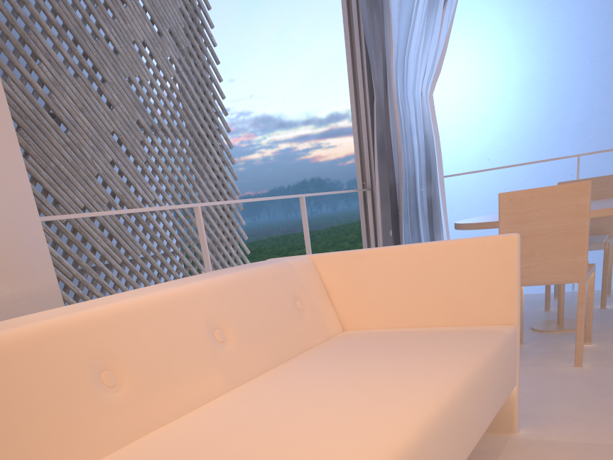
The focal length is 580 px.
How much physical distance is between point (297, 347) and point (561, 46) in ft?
26.3

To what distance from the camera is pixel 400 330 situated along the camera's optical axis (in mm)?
1069

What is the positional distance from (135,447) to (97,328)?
16cm

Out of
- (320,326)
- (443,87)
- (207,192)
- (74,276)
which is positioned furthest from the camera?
(443,87)

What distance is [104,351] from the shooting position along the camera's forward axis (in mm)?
690

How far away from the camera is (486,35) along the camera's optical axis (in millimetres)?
8541

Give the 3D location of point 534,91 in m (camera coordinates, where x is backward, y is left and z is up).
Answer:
(-8.28, -2.78, 1.55)

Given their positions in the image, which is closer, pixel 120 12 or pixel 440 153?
pixel 440 153

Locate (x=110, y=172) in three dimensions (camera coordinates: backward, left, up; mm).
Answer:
(-3723, 1130, 301)

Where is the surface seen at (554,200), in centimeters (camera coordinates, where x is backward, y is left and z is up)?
(-141, -55, 6)

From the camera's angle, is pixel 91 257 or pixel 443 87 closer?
pixel 91 257

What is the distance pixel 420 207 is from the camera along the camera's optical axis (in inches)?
101

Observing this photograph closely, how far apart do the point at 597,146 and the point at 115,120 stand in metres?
6.17

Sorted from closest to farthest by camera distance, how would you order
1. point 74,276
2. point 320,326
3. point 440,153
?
point 320,326, point 440,153, point 74,276

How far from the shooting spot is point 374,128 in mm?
2523

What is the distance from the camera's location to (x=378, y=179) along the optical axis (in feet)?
8.23

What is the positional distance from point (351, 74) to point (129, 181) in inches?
70.1

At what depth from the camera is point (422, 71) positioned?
255 centimetres

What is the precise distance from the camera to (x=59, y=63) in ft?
11.6

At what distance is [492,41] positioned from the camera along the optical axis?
8.51 meters

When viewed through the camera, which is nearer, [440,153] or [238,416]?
[238,416]

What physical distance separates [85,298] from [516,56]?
22.0ft

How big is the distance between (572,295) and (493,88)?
6.59 metres
